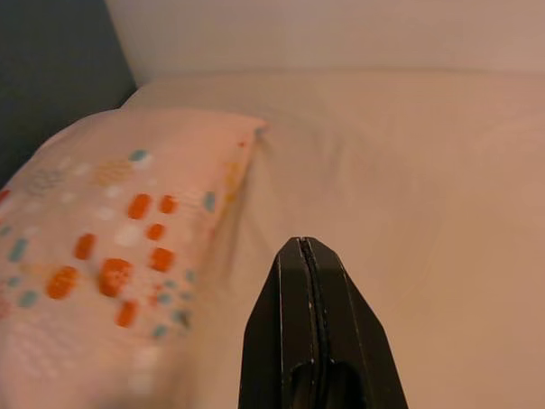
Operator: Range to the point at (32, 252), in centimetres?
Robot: roughly 38.9 centimetres
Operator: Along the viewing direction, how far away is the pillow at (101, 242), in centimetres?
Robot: roughly 39.3 centimetres
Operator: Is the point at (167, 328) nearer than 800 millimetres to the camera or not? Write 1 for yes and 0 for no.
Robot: 1
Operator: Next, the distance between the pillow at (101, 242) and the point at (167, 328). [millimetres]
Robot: roughly 115 millimetres
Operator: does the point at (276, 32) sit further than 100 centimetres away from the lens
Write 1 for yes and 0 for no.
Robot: 0
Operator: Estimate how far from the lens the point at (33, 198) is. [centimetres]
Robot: roughly 44.5 centimetres
